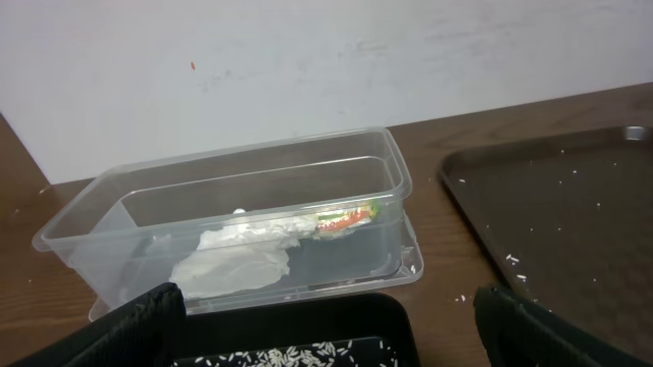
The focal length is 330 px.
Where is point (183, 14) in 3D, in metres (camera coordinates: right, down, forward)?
(-0.228, -0.266, 0.515)

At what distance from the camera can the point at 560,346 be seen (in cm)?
6.3

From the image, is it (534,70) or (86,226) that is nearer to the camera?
(86,226)

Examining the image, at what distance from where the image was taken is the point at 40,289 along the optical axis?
1.264 feet

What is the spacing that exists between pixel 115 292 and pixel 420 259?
296 mm

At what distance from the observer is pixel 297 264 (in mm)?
300

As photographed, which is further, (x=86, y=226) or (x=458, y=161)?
(x=458, y=161)

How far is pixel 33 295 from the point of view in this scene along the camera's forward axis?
37.8 cm

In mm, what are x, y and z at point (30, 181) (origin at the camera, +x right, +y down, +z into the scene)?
(-554, -4, 608)

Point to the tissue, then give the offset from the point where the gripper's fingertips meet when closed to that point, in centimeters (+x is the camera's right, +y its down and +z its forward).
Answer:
(230, 267), offset (-8.9, 4.2, 20.6)

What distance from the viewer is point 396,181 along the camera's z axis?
290 mm

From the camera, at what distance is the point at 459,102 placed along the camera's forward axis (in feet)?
2.00

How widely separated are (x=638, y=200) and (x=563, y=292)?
0.17 metres

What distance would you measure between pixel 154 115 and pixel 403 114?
0.45 meters

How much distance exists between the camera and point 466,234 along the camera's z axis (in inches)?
13.55

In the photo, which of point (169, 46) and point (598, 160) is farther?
point (169, 46)

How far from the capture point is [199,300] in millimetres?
322

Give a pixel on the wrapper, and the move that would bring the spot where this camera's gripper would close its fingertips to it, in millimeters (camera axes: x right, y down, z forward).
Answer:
(345,218), offset (14, -6, 170)

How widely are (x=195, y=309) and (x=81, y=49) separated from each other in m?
0.49
